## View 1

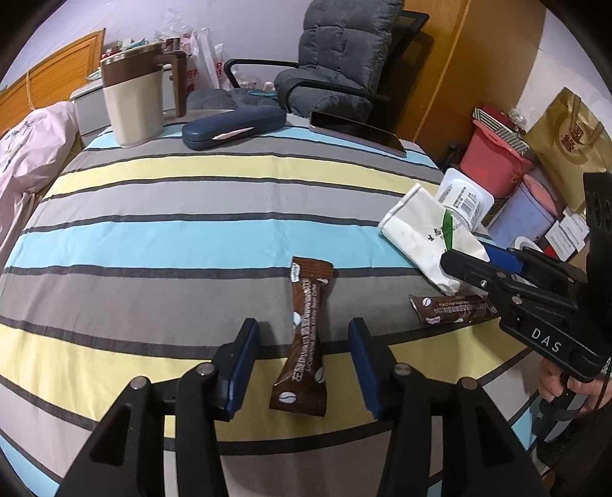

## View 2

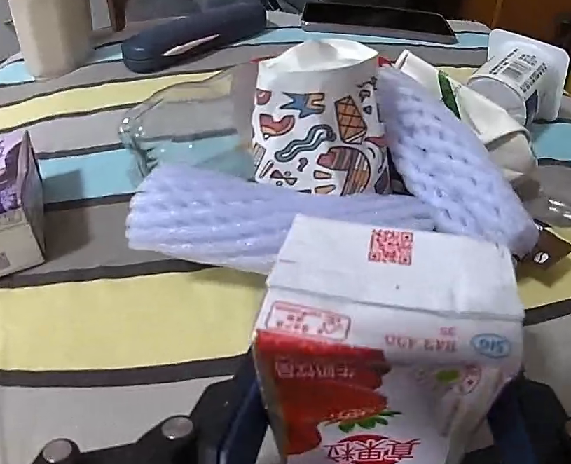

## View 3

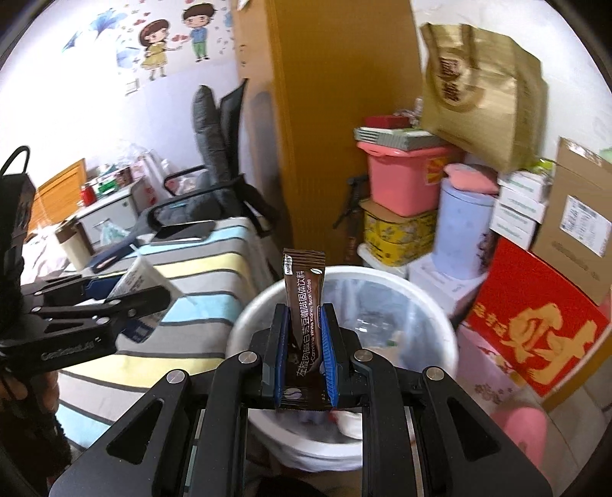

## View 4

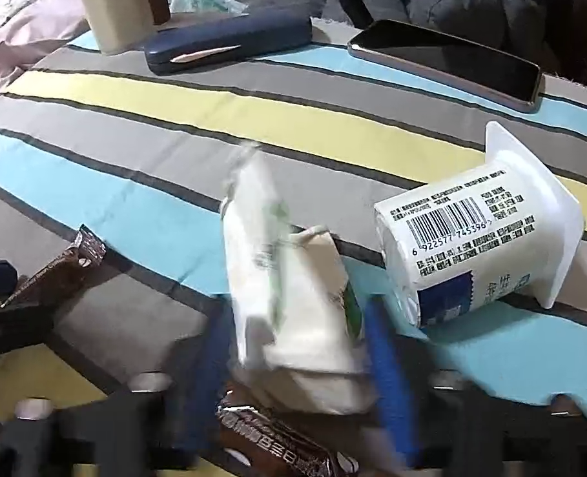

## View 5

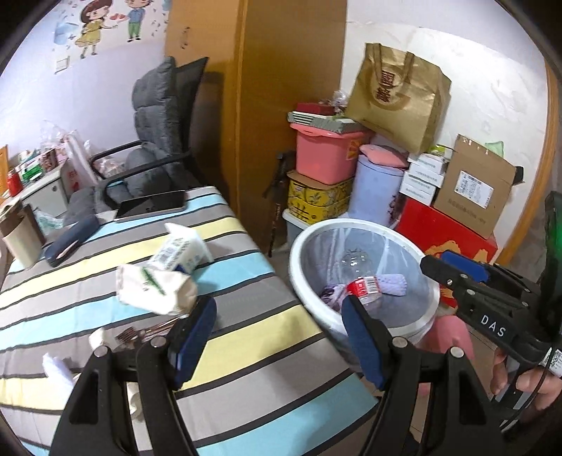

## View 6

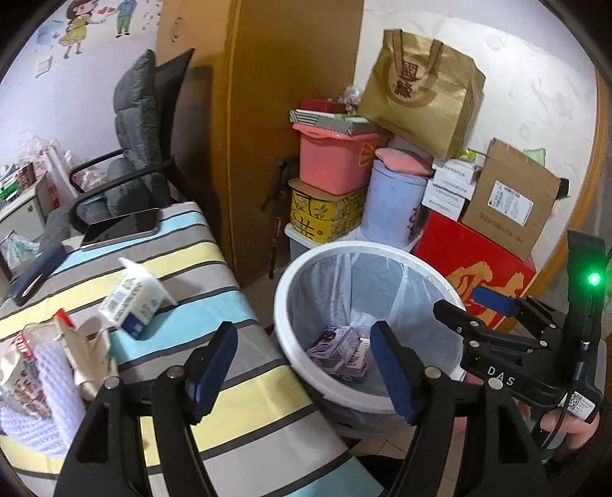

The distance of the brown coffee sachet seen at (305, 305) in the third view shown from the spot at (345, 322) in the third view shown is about 249 millimetres.
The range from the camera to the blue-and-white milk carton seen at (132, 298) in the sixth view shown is 169 millimetres.
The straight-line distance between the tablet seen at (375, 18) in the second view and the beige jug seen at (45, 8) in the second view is 328 millimetres.
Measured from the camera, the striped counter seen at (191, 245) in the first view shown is 148 millimetres away.
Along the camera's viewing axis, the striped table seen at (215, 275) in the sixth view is 264 millimetres out.
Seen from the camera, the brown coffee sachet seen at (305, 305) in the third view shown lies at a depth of 116 millimetres.
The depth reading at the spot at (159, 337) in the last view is 191 millimetres.
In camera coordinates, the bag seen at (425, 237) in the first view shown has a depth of 161 millimetres.
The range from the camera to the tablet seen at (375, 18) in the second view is 407 millimetres.
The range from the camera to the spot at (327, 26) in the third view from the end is 338 millimetres.
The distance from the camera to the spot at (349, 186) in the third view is 735 millimetres.
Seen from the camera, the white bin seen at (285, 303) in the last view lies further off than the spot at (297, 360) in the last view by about 48 millimetres.
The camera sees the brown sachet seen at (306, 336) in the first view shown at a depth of 116 millimetres.
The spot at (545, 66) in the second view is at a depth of 229 millimetres.
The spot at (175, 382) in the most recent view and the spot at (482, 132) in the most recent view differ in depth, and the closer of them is the spot at (175, 382) in the most recent view.
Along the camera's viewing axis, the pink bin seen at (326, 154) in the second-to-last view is 679 millimetres out.
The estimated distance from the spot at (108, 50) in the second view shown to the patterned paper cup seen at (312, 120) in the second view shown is 325 millimetres.
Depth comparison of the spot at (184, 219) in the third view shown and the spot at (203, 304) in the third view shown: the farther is the spot at (184, 219) in the third view shown.
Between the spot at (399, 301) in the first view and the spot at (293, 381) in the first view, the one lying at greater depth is the spot at (399, 301) in the first view.
